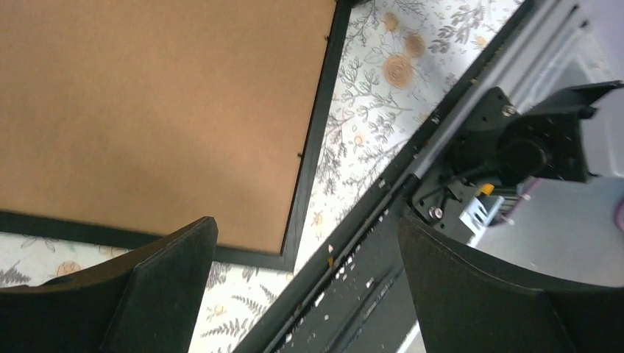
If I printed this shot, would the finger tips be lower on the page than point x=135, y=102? yes
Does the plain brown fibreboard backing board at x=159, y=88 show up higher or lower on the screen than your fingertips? higher
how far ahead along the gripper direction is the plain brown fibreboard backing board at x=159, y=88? 15.2cm
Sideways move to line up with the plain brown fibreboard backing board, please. 13.1cm left
